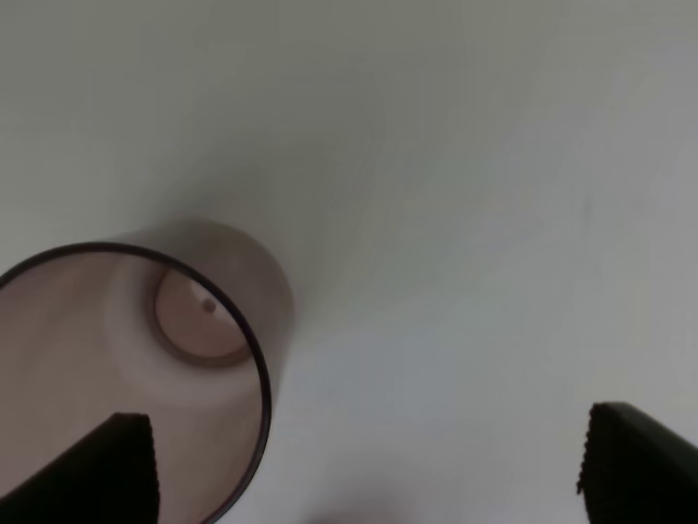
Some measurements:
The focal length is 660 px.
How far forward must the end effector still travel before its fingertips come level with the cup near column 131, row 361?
8.9 cm
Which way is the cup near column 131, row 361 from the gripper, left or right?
left
